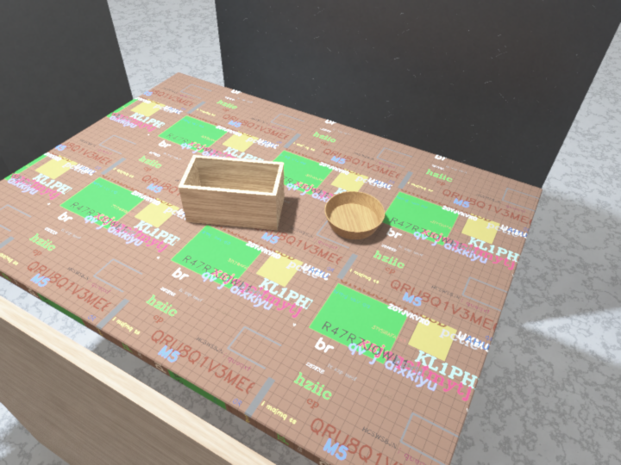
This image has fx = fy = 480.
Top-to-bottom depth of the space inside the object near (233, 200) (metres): 0.082m
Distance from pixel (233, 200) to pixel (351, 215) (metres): 0.234m
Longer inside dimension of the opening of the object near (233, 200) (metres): 0.166m
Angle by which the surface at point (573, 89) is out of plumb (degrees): 0 deg
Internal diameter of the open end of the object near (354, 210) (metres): 0.112m
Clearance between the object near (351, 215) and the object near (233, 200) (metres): 0.087m
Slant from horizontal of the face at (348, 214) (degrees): 0 deg
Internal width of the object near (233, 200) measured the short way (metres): 0.086m
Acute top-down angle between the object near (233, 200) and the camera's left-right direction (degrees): 6 deg
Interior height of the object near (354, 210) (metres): 0.025m
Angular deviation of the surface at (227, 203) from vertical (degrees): 0 deg
